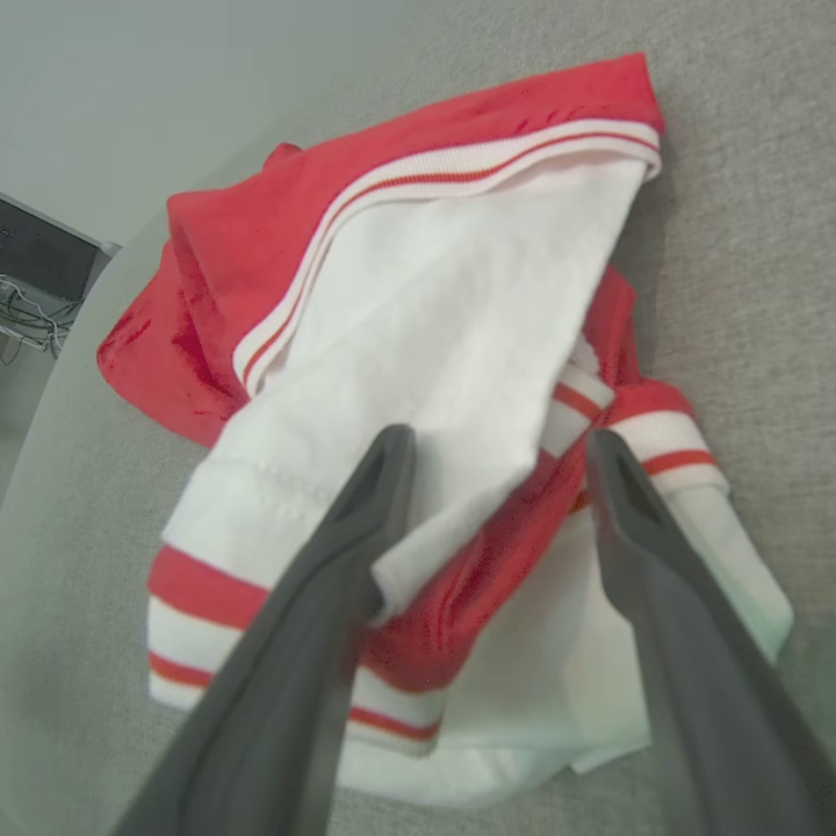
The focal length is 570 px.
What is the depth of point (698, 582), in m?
0.073
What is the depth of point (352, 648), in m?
0.075
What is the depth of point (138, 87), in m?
0.783
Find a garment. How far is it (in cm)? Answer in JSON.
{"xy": [383, 292], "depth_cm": 13.6}
